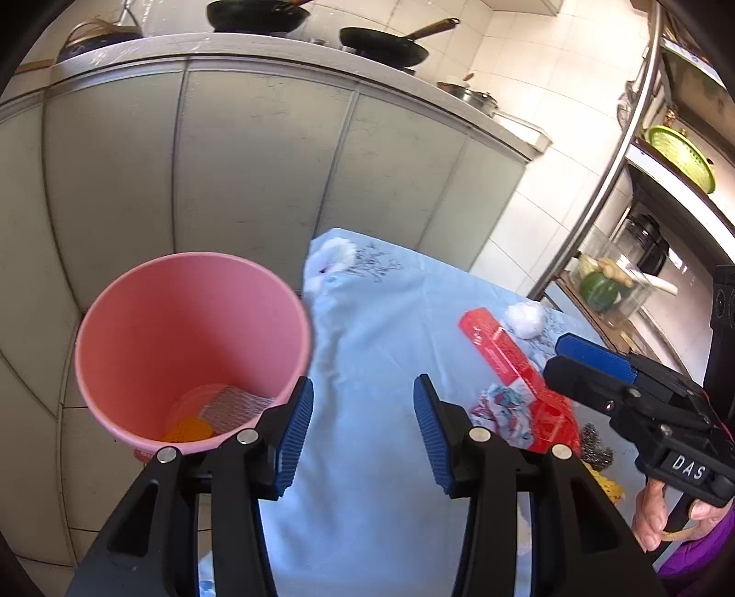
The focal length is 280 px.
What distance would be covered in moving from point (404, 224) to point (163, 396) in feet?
2.71

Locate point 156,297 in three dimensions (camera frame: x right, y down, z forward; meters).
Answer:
(-0.237, -0.016, 0.259)

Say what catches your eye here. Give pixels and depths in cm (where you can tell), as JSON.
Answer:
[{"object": "red box", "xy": [504, 354], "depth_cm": 29.8}, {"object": "shelf rack", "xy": [610, 184]}, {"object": "light blue cloth", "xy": [375, 349], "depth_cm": 27.4}, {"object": "silvery wrapper", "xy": [233, 406], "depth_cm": 37.0}, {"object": "pink bin", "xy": [183, 321], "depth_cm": 29.9}, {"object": "steel scourer", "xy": [595, 444]}]

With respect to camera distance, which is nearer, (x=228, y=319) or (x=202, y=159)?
(x=228, y=319)

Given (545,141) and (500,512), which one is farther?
(545,141)

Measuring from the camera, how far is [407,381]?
0.845 feet

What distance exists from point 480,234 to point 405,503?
3.733 ft

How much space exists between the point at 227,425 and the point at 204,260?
22.7 cm

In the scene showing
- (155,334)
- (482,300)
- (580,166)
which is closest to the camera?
(155,334)

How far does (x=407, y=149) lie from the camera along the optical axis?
692 mm

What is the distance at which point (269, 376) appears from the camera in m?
0.36

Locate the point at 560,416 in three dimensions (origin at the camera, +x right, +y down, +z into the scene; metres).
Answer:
(0.194, 0.104, 0.219)

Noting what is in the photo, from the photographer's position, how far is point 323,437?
0.618 ft

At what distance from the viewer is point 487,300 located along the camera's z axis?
0.41 metres

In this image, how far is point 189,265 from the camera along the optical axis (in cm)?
27.1

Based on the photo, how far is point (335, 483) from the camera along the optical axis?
0.17 metres

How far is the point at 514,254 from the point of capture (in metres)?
1.05

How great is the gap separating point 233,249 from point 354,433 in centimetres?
66.5
